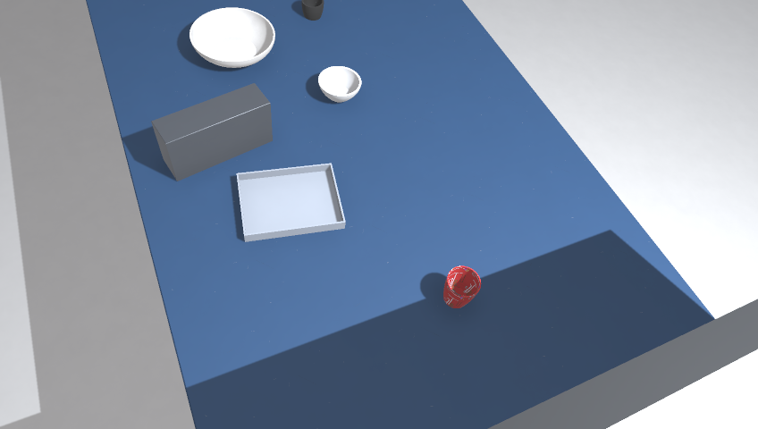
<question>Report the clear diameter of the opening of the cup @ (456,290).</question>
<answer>approximately 5.1 centimetres</answer>
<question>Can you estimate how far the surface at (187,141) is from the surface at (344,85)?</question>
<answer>approximately 36.9 centimetres</answer>
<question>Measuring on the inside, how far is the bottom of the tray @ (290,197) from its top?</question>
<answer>approximately 1.7 centimetres</answer>
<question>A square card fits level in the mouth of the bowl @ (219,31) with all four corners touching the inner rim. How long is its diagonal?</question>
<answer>approximately 16.4 centimetres</answer>
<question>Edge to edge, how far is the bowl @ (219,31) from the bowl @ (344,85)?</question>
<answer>approximately 11.9 centimetres</answer>
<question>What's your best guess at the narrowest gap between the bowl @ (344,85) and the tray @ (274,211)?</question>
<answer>approximately 15.5 centimetres</answer>
